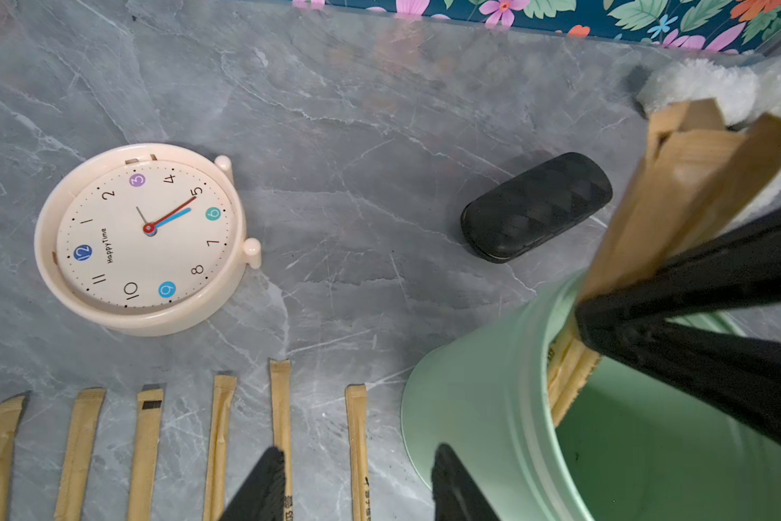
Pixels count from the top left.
### If this photo were printed on thin paper, held up to a light and viewed from the back, on which side would the clock be: left or right? Format: JSON
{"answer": "right"}

### If this photo were flipped horizontally, would the clock appear on the right or left side of the gripper? Format: JSON
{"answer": "right"}

